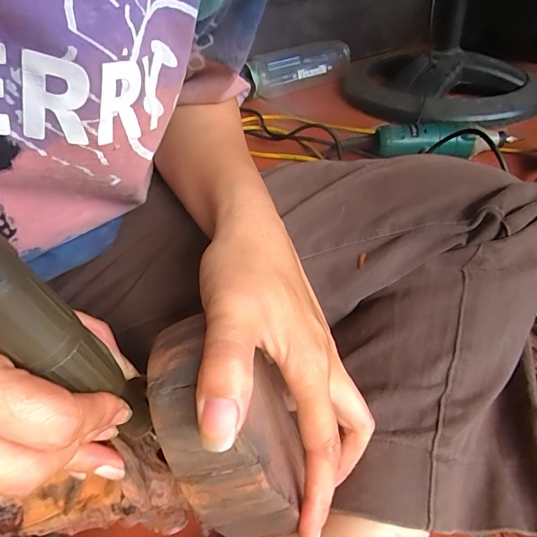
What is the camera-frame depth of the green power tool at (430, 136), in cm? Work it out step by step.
Opposite edges: (376, 138), (505, 140)
True size parallel to the image plane ≈ 19.8 cm
Size in pixels = √((505 − 376)² + (140 − 138)²) = 129 px
Focal length ≈ 410 px
Depth = focal length × true size / size in pixels = 410 × 19.8 / 129 = 62.9 cm
